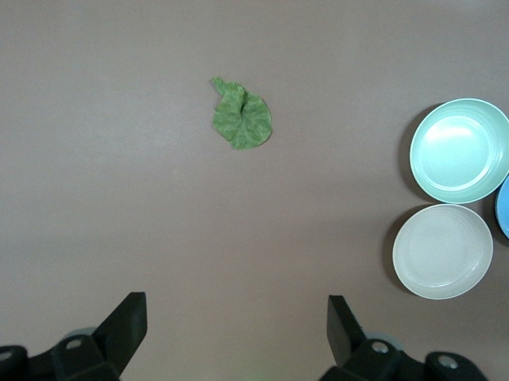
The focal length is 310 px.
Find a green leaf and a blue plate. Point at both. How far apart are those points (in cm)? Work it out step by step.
Green leaf: pixel (242, 115), depth ≈ 59.2 cm
Blue plate: pixel (460, 142), depth ≈ 59.0 cm
Difference in the image plane ≈ 42.2 cm
Depth difference = 59.2 - 59.0 = 0.2 cm
Straight-line distance = √(difference in the image plane² + depth difference²) = √(42.2² + 0.2²) = 42.2 cm
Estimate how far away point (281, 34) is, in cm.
57.4
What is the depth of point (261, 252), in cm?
63.4
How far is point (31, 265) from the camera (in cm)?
64.3
